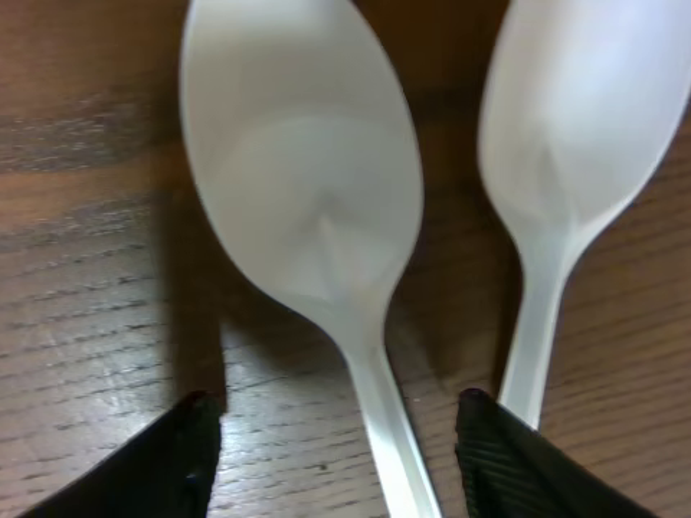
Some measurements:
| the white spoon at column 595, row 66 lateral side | Right. |
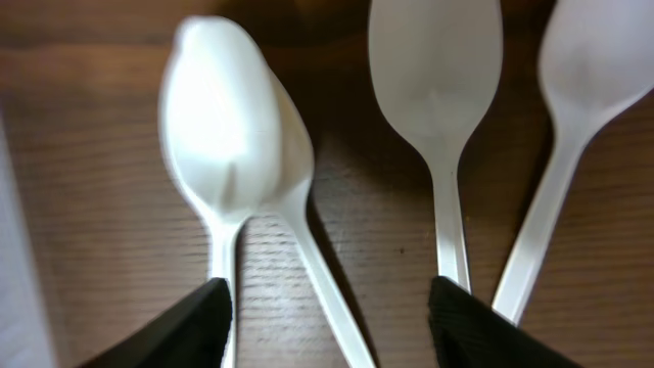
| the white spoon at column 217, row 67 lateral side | Left. |
